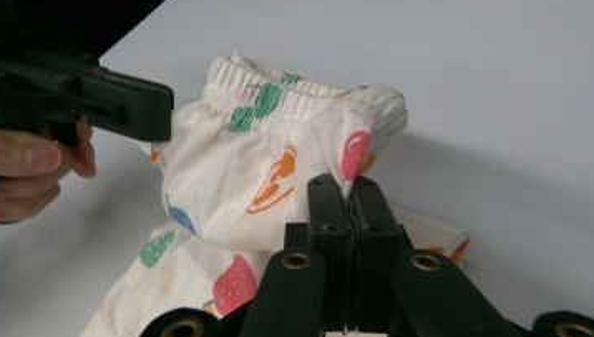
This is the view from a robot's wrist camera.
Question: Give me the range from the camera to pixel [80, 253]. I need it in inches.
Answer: Approximately 9.9 inches.

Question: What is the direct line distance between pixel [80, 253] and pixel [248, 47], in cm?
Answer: Approximately 21.8 centimetres.

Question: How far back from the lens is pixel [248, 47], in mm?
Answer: Approximately 336 millimetres.

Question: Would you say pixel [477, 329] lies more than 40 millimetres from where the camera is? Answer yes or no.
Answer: Yes.

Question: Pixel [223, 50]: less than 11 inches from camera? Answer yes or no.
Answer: No.

